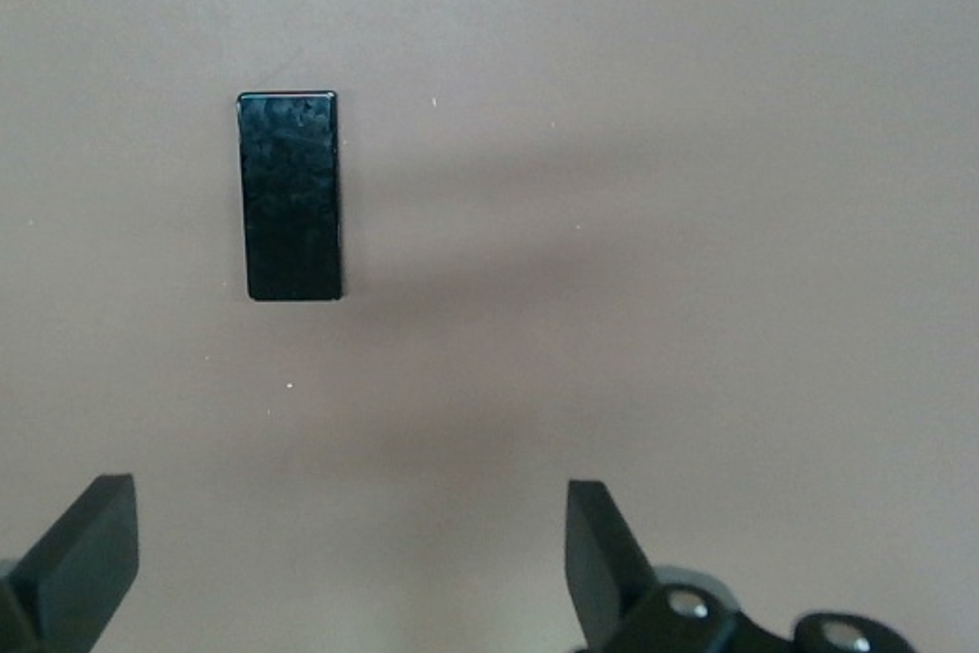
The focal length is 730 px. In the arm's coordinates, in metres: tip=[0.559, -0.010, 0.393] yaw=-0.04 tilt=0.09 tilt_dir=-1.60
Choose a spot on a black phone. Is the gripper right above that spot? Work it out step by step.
Black phone: pixel (285, 129)
Going straight down, the gripper lands at: (386, 204)
Error right in the picture ~ -0.073 m
Error up in the picture ~ 0.058 m
Picture right, in the arm's axes = (cos(yaw), sin(yaw)) = (cos(-0.04), sin(-0.04)) = (0.999, -0.040)
Picture up, in the arm's axes = (-sin(yaw), cos(yaw)) = (0.040, 0.999)
Move = error right * picture right + error up * picture up = -0.073 * (0.999, -0.040) + 0.058 * (0.040, 0.999) = (-0.071, 0.061) m
Goal = tip + move = (0.559, -0.010) + (-0.071, 0.061) = (0.488, 0.051) m
Length of the move = sqrt((-0.071)**2 + 0.061**2) = 0.094 m
Lined up (within 0.02 m)? 0.094 >= 0.02, so no
